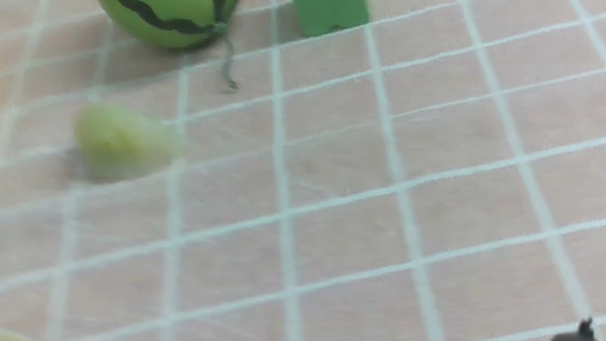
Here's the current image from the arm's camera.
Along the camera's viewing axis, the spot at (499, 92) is 13.8 in out.
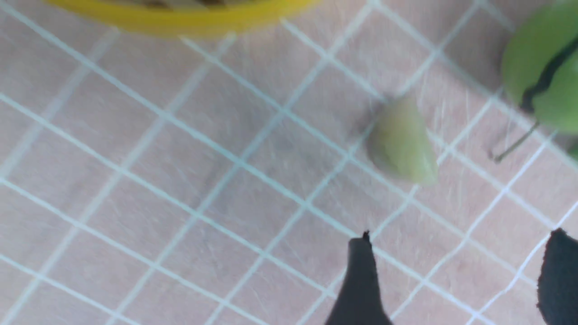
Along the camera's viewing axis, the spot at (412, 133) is 9.1 in out.
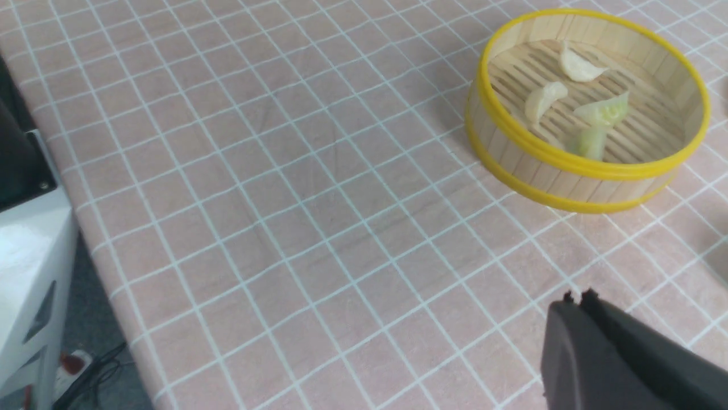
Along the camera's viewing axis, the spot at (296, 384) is 15.4 in out.
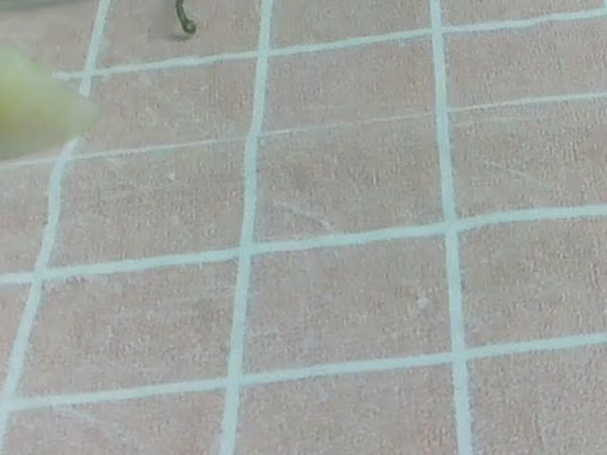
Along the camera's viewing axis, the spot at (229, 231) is 13.3 in out.
